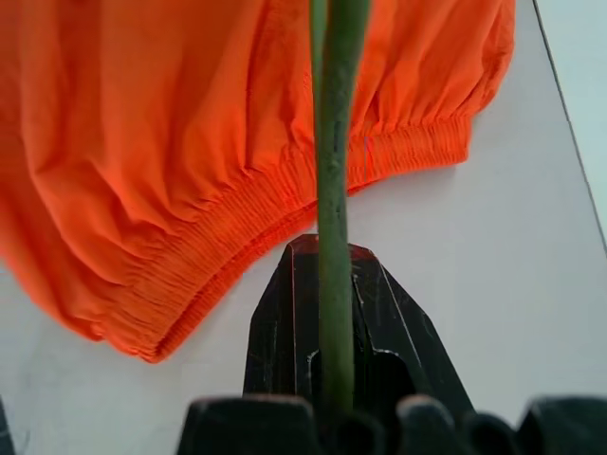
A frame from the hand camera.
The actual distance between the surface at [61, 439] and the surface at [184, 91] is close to 17.7 centimetres.
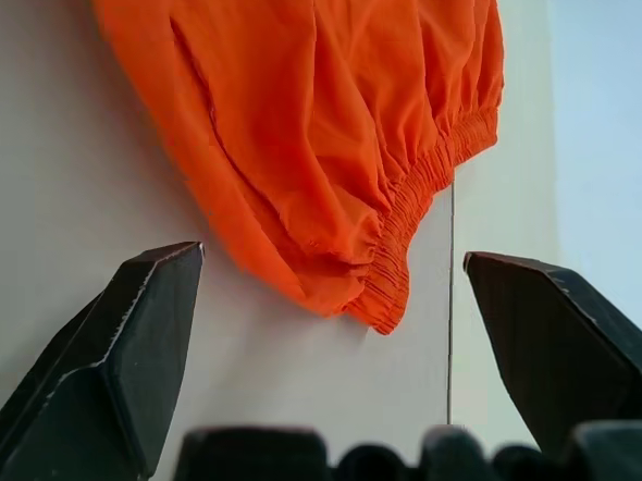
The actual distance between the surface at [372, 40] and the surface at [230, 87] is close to 9.3 centimetres.
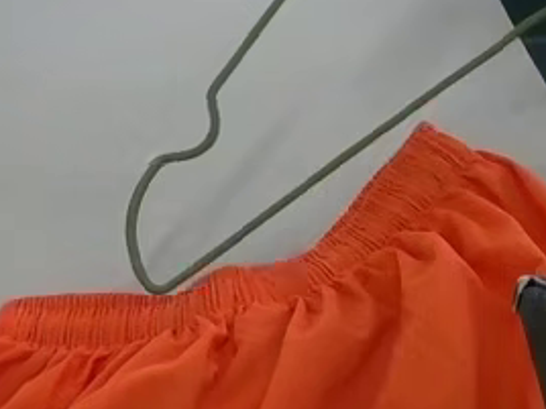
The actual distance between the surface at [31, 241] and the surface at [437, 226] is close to 21.2 centimetres.
